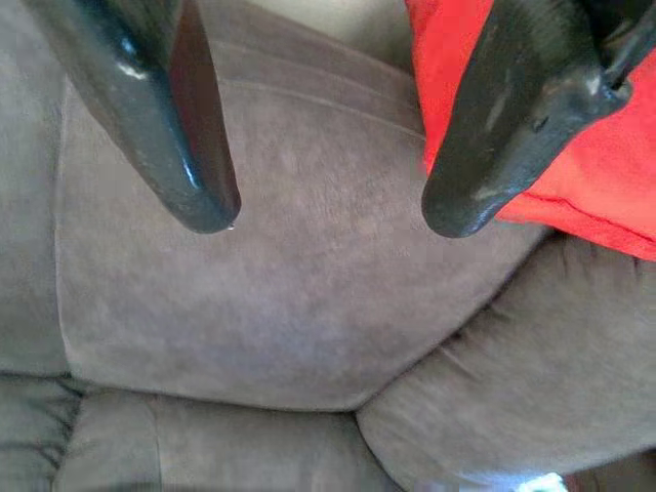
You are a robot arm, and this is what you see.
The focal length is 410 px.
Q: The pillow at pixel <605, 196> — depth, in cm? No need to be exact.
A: roughly 27 centimetres
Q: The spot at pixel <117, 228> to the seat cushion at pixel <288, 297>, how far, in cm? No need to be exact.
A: roughly 18 centimetres
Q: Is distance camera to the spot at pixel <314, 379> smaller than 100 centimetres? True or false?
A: true
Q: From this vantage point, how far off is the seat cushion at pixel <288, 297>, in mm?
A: roughly 439 millimetres
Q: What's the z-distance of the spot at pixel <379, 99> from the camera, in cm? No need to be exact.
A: roughly 39 centimetres
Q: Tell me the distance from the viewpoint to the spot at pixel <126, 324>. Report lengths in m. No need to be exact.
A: roughly 0.47 metres
